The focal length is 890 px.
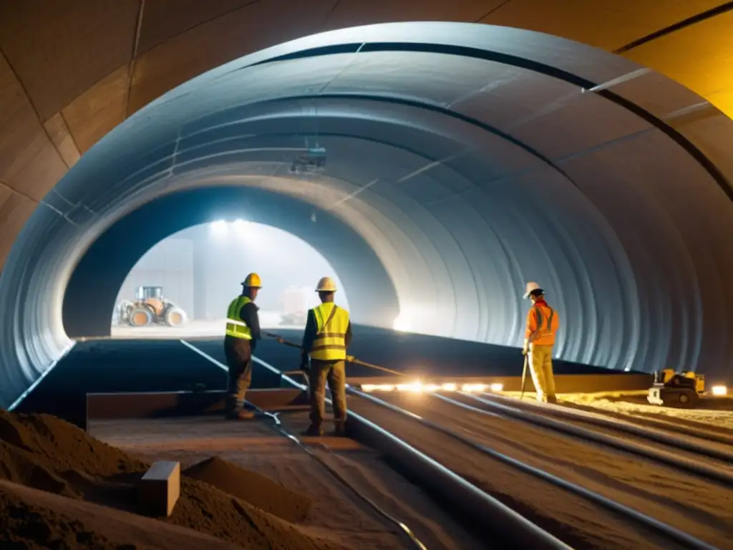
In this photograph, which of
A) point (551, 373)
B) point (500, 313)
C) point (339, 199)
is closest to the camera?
point (551, 373)

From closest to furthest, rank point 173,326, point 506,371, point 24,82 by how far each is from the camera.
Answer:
point 24,82
point 506,371
point 173,326

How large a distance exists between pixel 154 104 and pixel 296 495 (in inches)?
183

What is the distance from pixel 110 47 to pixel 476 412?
6.87m

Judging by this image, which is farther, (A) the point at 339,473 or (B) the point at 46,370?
(B) the point at 46,370

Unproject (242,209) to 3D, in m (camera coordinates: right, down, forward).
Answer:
(-4.00, -2.11, 28.55)

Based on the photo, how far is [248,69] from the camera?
1064 centimetres

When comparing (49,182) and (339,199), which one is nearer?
(49,182)

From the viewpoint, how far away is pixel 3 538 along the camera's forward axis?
3.76 metres

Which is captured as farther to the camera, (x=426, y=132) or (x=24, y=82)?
(x=426, y=132)

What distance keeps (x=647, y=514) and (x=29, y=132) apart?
520 cm

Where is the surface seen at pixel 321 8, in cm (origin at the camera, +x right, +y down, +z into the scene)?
(-41, -243, 806)

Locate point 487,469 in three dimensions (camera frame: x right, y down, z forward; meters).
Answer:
(1.07, 1.72, 7.83)

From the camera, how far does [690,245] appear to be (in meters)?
13.9

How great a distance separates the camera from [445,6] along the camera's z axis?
865 cm

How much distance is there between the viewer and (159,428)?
10.8 m

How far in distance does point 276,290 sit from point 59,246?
39622 millimetres

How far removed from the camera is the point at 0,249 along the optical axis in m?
8.18

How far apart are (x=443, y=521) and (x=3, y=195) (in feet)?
14.1

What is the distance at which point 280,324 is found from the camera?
41.6m

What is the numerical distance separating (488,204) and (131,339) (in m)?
11.3

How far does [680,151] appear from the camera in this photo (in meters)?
12.4

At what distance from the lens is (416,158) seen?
1928 centimetres
